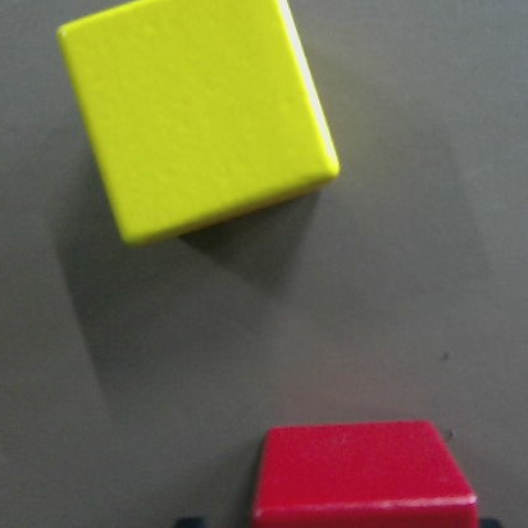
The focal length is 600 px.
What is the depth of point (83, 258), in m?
0.178
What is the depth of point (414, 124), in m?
0.177
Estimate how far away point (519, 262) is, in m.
0.178
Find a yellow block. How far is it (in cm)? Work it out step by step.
Position in the image: (196, 92)
Edge pixels: (90, 138), (307, 68)
Apparent span = sqrt((307 - 90)^2 + (138 - 68)^2) = 228 px
True span ≈ 4.9 cm
Depth = focal length * true span / apparent span = 600 * 4.9 / 228 = 12.9 cm
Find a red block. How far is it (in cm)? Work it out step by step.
Position in the image: (353, 476)
Edge pixels: (259, 474), (463, 474)
Apparent span = 463 - 259 = 204 px
True span ≈ 4.8 cm
Depth = focal length * true span / apparent span = 600 * 4.8 / 204 = 14.1 cm
